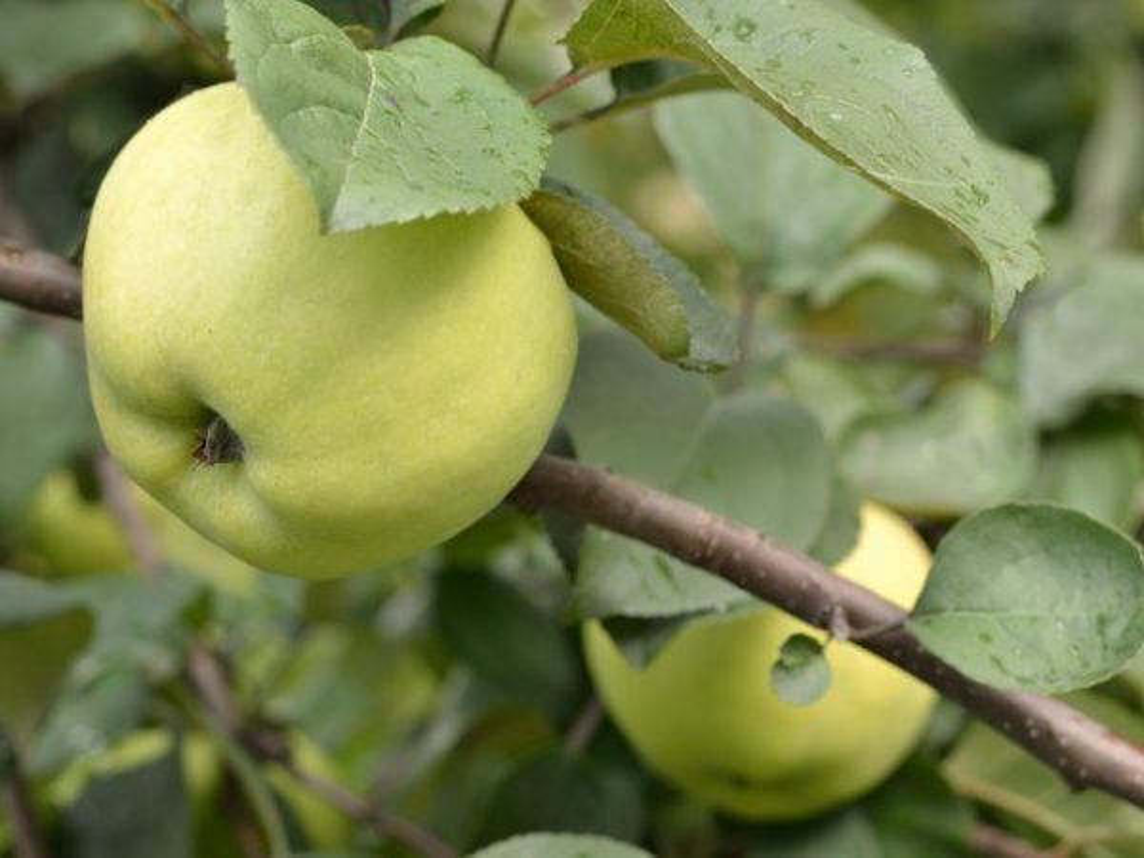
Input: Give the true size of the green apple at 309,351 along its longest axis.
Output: 3.1 in
